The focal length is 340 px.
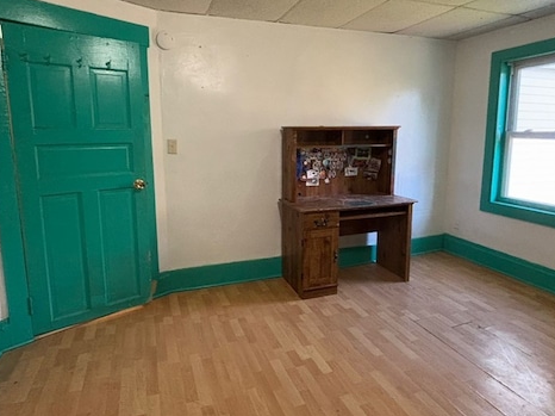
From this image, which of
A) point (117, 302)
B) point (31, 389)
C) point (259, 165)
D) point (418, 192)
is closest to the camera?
point (31, 389)

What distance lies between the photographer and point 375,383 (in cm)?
193

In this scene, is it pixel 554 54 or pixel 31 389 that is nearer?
pixel 31 389

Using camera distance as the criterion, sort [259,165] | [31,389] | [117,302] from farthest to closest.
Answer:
[259,165]
[117,302]
[31,389]

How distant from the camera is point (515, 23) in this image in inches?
115

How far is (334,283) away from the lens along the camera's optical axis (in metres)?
2.92

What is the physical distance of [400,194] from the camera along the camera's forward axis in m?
3.62

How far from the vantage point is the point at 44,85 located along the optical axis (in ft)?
6.49

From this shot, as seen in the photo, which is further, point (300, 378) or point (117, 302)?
point (117, 302)

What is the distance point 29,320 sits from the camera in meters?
2.19

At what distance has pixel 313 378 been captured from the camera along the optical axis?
1959mm

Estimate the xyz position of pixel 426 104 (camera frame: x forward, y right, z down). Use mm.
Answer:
(3570, 1592, -1118)

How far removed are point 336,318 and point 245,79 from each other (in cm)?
205

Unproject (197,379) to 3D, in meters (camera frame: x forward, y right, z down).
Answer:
(1.94, -0.45, 0.94)

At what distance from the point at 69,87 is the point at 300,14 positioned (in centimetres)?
180

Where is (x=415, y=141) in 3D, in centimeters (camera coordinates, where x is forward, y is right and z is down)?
(360, 147, -73)

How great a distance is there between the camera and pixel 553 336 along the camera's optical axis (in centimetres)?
236

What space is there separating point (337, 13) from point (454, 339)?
2.53 m

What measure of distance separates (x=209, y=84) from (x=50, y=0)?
3.79ft

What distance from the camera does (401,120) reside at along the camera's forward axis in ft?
11.4

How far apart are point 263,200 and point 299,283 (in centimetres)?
79

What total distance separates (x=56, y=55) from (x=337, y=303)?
8.65 feet

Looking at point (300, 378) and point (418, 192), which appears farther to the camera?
point (418, 192)
